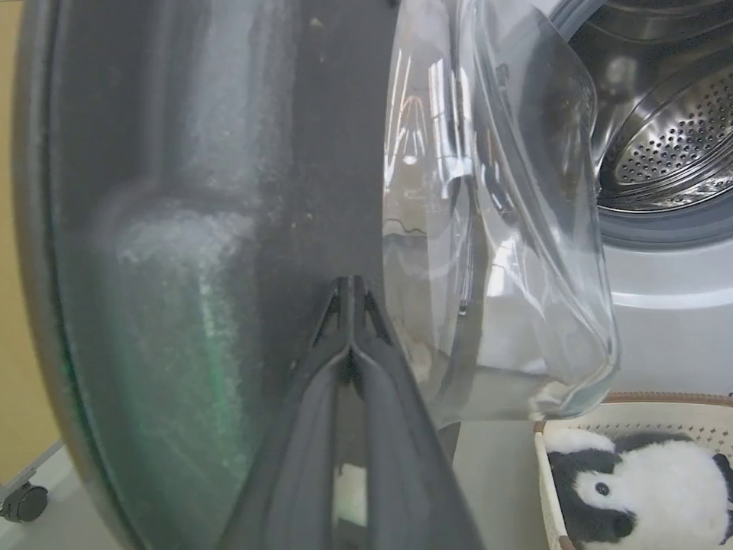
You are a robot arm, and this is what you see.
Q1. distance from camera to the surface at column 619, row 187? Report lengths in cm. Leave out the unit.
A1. 76.7

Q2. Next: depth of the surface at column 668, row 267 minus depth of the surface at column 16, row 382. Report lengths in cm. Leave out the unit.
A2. -10.9

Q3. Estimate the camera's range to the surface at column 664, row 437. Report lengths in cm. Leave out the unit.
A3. 46.6

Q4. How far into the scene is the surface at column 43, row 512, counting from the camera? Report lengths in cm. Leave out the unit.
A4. 65.0

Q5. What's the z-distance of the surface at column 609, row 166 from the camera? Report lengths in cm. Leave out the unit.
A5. 75.8

